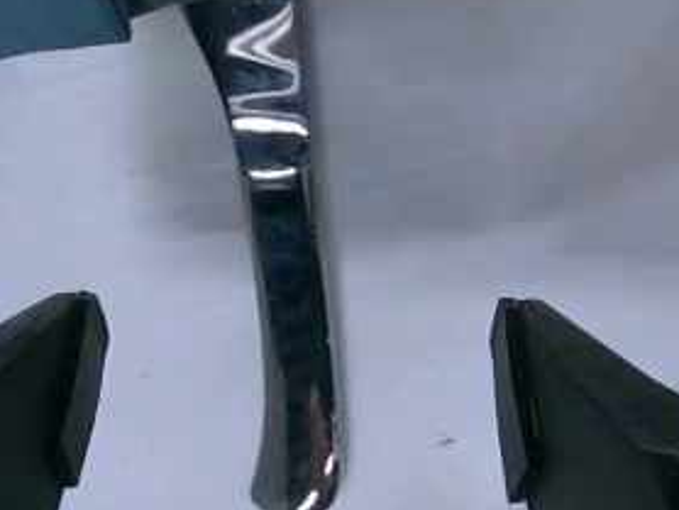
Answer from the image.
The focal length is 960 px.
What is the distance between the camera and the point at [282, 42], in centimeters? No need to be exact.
14 cm
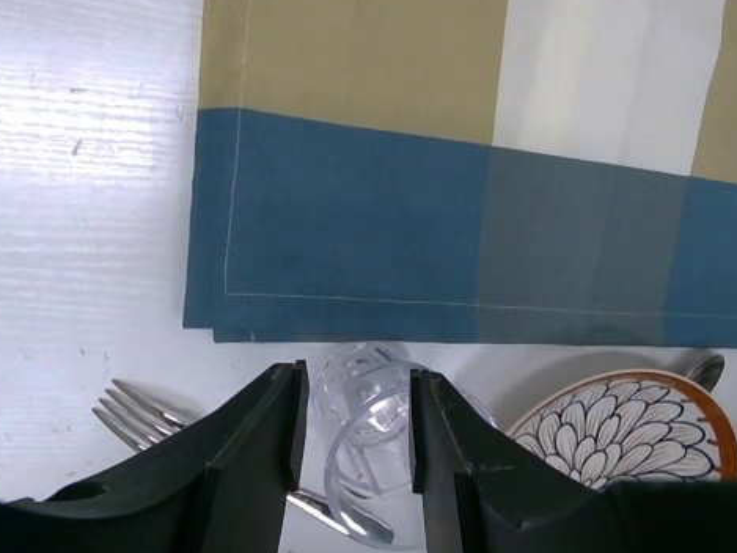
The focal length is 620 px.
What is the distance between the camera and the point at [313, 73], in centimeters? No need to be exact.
31 cm
